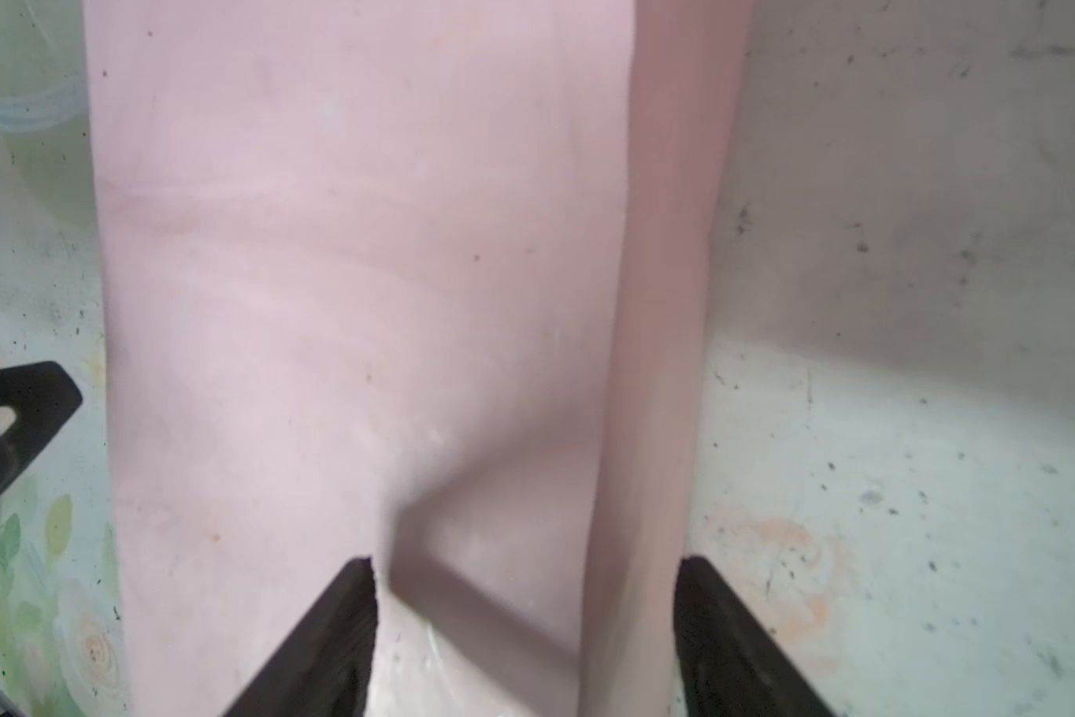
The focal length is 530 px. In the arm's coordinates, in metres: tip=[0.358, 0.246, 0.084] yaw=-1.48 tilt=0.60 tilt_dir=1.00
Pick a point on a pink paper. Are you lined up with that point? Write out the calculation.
Pink paper: pixel (364, 6)
Going straight down, the gripper lands at: (520, 589)
Error right in the image ≈ -0.021 m
Error up in the image ≈ 0.092 m
Image right, in the arm's axes = (cos(yaw), sin(yaw)) = (cos(-1.48), sin(-1.48)) = (0.091, -0.996)
Image up, in the arm's axes = (-sin(yaw), cos(yaw)) = (0.996, 0.091)
Move = error right · image right + error up · image up = -0.021 · (0.091, -0.996) + 0.092 · (0.996, 0.091) = (0.090, 0.029) m
New position = tip + move = (0.358, 0.246) + (0.090, 0.029) = (0.448, 0.275) m
Distance to move = √(0.090² + 0.029²) = 0.095 m
Lined up (within 0.02 m)? 0.095 ≥ 0.02, so no
